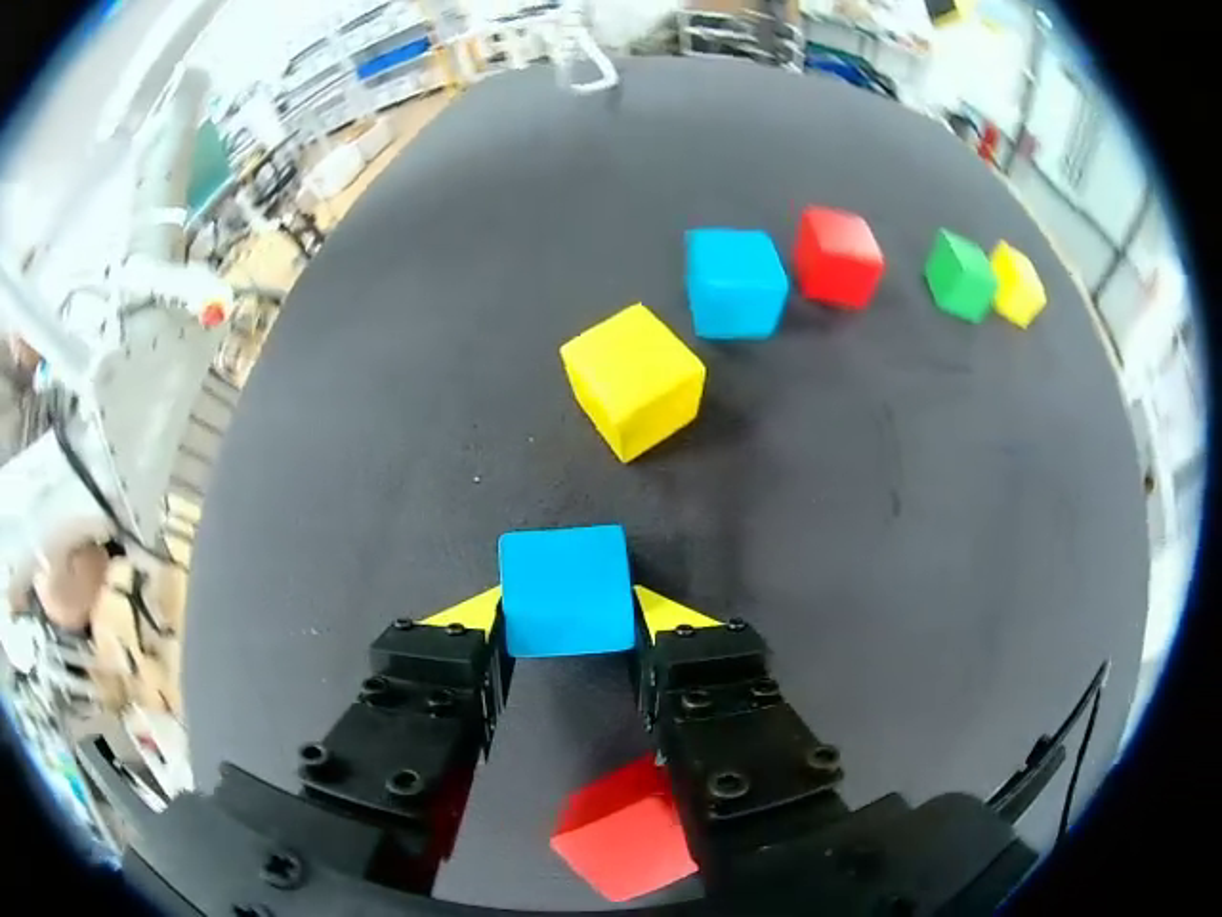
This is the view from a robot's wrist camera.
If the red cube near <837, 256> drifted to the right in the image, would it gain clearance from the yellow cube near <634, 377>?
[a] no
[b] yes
[b] yes
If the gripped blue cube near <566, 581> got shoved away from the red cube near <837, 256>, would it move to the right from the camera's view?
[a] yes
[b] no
[b] no
